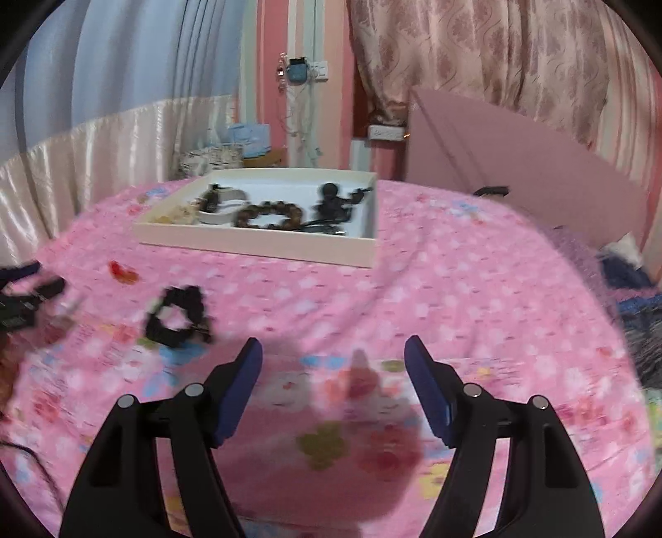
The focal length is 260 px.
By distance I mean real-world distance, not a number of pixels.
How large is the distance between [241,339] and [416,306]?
0.146m

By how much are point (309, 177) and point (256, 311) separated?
1.024 feet

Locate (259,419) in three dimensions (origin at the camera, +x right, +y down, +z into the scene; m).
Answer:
(-0.042, 0.086, 0.128)

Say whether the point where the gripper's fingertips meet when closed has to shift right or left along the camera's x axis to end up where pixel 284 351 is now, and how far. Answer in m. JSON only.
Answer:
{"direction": "left", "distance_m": 0.035}

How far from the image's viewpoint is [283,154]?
3.481ft

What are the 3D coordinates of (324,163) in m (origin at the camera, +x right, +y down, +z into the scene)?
(-0.034, -0.487, 1.072)

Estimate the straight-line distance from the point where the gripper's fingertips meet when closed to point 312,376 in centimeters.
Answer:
4.4

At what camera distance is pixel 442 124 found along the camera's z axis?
811mm

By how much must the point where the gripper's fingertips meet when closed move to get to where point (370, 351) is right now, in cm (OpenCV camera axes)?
(2.6, 2.0, 4.5)

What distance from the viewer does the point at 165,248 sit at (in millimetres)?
282

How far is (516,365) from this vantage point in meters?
0.153

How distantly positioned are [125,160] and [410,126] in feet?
3.232

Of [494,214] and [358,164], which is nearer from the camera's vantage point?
[494,214]

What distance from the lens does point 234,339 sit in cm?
17.8

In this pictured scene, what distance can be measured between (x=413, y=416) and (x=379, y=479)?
4.6 centimetres

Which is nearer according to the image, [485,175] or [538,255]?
[538,255]

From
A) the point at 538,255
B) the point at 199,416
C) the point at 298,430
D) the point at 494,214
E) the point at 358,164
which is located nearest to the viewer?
the point at 199,416

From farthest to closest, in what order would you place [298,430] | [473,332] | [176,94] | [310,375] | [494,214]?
[176,94], [494,214], [473,332], [310,375], [298,430]

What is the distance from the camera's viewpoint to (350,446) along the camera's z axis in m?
0.116

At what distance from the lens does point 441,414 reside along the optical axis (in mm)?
69

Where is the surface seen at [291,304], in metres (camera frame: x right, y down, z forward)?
(-0.034, 0.027, 0.213)

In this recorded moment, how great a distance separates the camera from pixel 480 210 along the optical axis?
392 millimetres

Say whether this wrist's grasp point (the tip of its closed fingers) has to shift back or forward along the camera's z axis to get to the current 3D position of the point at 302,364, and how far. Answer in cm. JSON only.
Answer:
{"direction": "forward", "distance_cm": 3.4}

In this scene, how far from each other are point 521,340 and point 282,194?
0.396 meters

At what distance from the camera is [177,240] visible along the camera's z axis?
0.903 ft

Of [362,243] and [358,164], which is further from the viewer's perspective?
[358,164]

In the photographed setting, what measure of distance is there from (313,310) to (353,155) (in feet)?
3.300
